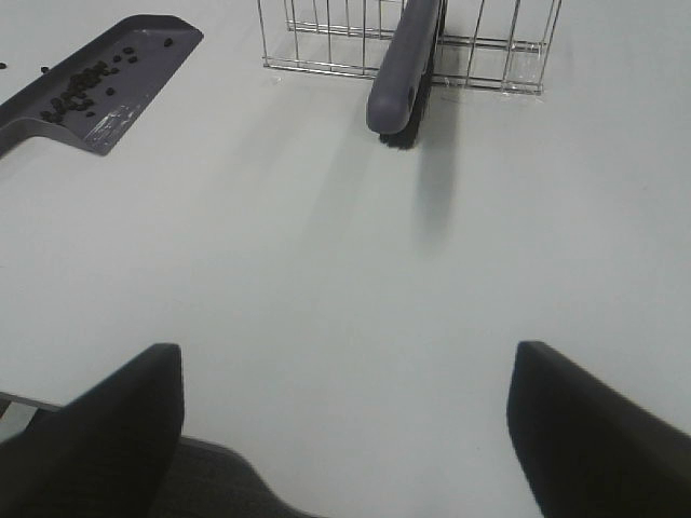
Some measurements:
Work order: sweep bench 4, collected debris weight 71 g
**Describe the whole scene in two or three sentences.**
A white tabletop fills most of the view, with a dark grey dustpan holding small dark pieces at the upper left. At the top, a dark-handled brush lies by a wire basket or rack. Two black gripper fingers reach in from the bottom of the photo.

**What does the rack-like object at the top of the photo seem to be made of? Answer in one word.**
Metal

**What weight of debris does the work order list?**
71 g

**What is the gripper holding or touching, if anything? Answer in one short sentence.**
The gripper doesn't appear to be holding anything.

**What side-to-side motion aligns the claw with the brush seen at (x=405, y=70) in centimeters?**
right 4.7 cm

**What forward distance along the gripper's pointing direction separates the fingertips from the brush seen at (x=405, y=70) in centimeters?**
28.9 cm

